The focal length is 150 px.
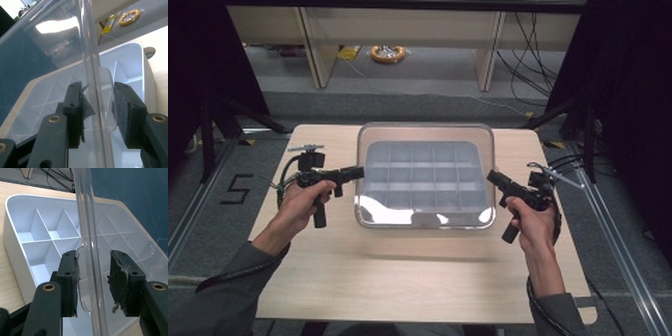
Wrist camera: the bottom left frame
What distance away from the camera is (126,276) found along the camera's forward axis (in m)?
0.07

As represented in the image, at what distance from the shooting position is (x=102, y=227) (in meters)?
0.14

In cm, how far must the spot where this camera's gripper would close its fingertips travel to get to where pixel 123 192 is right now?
9.5

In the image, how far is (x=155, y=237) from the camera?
193 mm

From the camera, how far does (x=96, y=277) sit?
0.09 m

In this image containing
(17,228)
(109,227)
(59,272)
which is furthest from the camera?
(17,228)

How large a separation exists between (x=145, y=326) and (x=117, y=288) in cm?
2.5

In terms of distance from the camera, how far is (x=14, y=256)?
0.21 m

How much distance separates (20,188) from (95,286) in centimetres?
37.2

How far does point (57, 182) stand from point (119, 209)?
1.68m

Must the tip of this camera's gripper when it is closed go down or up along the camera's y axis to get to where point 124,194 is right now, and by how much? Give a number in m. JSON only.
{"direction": "up", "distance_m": 0.069}

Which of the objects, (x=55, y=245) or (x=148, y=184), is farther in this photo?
(x=55, y=245)

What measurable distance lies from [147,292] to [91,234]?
0.05m

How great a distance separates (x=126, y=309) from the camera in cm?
7.8

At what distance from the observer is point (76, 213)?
327mm

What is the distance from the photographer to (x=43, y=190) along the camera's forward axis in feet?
1.37

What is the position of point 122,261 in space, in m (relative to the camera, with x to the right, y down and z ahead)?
(0.022, 0.005, 0.086)

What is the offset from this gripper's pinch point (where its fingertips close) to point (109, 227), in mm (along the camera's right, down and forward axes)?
(16, -30, 33)

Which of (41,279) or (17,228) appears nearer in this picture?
(41,279)

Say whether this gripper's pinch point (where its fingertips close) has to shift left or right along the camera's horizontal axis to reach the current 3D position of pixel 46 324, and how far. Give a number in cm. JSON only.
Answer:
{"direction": "left", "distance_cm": 2.1}

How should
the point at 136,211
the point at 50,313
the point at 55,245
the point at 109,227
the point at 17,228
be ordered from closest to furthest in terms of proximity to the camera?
the point at 50,313, the point at 109,227, the point at 136,211, the point at 55,245, the point at 17,228

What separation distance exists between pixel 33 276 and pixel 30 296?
0.04 metres

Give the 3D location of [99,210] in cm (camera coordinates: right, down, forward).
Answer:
(1.4, -3.8, 14.0)

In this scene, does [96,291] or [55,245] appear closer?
[96,291]

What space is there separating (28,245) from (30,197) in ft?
0.27

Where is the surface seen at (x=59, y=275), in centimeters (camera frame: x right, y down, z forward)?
(-1.2, 1.1, 7.4)

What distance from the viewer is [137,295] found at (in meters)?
0.07
